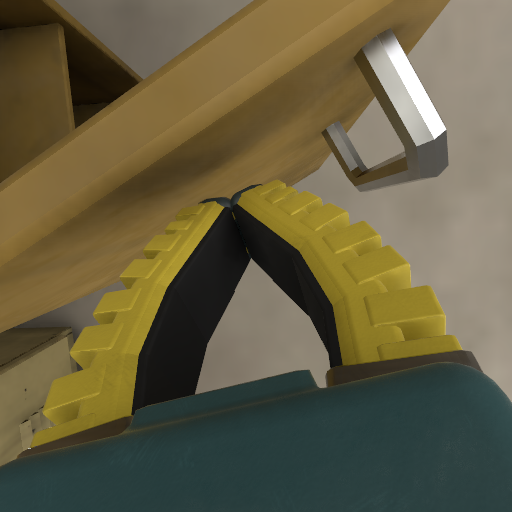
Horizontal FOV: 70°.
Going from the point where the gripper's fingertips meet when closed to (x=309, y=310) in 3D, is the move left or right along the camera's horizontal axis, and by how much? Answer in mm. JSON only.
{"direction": "right", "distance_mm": 21}

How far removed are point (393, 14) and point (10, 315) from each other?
229 mm

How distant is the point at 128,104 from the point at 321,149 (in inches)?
10.56

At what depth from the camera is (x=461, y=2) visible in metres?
0.636

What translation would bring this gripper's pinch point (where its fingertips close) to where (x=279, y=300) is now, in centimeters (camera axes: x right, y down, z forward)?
(5.3, 10.1, 59.4)

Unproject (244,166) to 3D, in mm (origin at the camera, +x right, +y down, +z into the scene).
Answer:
(-6, -47, 190)

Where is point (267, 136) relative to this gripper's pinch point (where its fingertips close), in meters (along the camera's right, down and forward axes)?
(0.011, -0.040, 0.014)

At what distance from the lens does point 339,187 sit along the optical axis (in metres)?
0.695

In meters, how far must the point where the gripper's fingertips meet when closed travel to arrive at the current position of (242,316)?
0.621

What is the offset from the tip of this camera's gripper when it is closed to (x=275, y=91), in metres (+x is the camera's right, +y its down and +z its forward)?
(0.011, -0.036, -0.035)

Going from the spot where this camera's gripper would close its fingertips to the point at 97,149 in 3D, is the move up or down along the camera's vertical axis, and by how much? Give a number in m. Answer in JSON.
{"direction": "up", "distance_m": 0.018}

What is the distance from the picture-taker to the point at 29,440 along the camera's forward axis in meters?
0.605

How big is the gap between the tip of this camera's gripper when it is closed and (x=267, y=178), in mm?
176

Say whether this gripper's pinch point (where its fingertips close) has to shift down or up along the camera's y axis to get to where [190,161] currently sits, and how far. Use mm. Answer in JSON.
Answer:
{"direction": "up", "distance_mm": 21}

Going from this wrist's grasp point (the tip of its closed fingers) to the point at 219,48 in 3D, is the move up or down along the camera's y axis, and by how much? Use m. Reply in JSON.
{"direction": "up", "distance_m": 0.042}

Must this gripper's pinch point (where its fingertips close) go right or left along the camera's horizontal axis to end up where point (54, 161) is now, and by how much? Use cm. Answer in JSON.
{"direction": "left", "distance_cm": 5.0}

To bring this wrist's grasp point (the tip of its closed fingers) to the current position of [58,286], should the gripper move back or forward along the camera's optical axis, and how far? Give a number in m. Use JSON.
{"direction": "forward", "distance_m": 0.067}

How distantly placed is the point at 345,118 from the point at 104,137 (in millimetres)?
182

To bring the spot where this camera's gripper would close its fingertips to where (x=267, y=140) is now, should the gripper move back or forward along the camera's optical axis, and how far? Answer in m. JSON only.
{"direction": "forward", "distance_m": 0.022}

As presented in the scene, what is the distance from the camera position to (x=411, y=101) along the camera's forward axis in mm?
112
